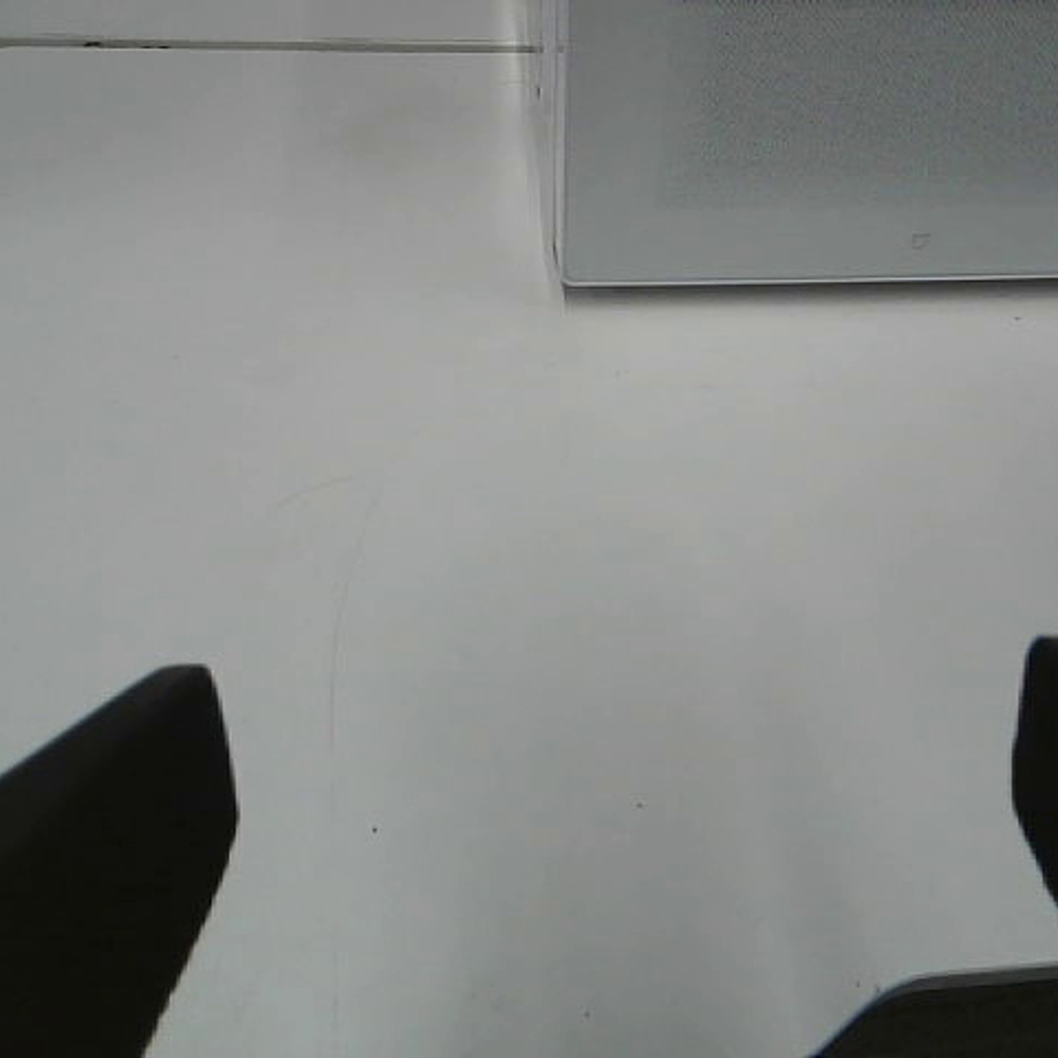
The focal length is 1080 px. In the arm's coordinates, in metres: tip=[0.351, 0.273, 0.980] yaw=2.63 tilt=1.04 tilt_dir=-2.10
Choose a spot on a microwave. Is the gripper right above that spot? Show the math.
Microwave: pixel (735, 142)
Spot straight below the gripper: below the picture
Offset right in the picture ≈ 0.059 m
Offset up in the picture ≈ 0.373 m
Picture right, in the arm's axes = (cos(yaw), sin(yaw)) = (cos(2.63), sin(2.63)) = (-0.872, 0.490)
Picture up, in the arm's axes = (-sin(yaw), cos(yaw)) = (-0.490, -0.872)
Move = offset right × picture right + offset up × picture up = 0.059 × (-0.872, 0.490) + 0.373 × (-0.490, -0.872) = (-0.234, -0.296) m
Goal = tip + move = (0.351, 0.273) + (-0.234, -0.296) = (0.117, -0.023) m
Distance to move = √((-0.234)² + (-0.296)²) = 0.377 m
Lined up (within 0.02 m)? 0.377 ≥ 0.02, so no
